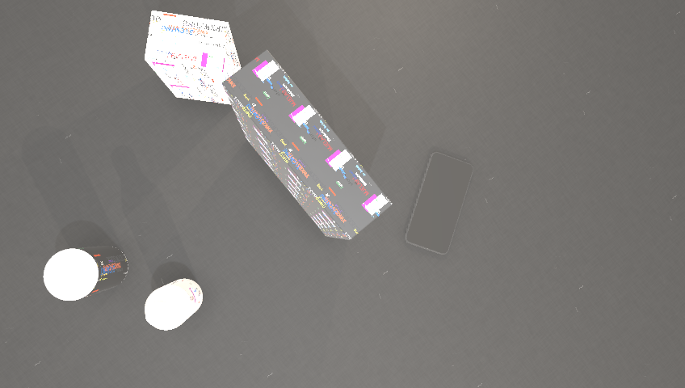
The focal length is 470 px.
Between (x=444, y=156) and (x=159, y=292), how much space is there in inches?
19.02

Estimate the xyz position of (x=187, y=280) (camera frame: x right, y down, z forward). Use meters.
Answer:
(-0.236, 0.131, 0.717)

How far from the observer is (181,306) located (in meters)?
0.615

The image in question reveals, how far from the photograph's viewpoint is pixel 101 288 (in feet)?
2.091

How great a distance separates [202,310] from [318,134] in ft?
1.315

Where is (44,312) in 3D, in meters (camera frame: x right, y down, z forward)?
(-0.444, 0.177, 0.701)

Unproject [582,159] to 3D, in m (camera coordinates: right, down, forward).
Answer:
(0.420, -0.060, 0.821)

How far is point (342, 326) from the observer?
29.54 inches

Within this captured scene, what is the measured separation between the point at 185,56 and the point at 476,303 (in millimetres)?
580

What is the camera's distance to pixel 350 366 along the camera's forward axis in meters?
0.747

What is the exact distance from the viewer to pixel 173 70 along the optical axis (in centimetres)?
61.4

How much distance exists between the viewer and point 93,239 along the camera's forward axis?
717mm

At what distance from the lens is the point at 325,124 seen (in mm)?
473

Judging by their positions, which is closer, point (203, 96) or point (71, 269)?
point (71, 269)

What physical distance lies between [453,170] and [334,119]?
0.215 m

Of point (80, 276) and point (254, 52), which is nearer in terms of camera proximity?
point (80, 276)

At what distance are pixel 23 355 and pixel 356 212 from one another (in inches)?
22.76

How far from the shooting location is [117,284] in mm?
705

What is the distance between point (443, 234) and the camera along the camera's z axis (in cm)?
77.3

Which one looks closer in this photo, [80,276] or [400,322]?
[80,276]

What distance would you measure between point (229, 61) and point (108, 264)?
1.059 feet
